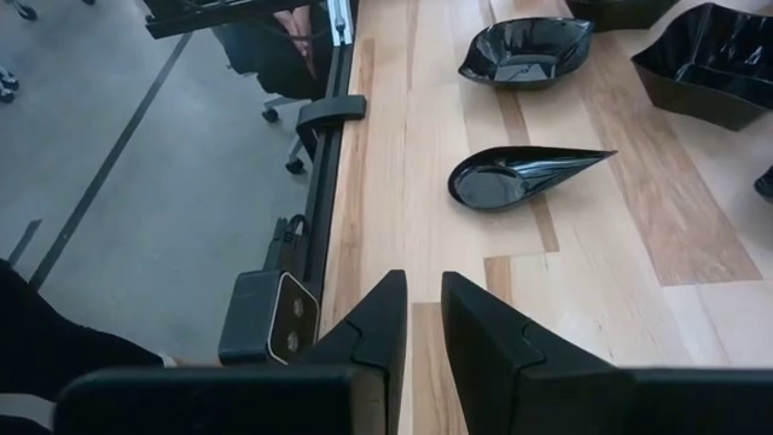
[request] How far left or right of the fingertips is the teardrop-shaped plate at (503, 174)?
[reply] 0.066 m right.
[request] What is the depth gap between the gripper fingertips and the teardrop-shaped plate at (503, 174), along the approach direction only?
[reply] Around 0.155 m.
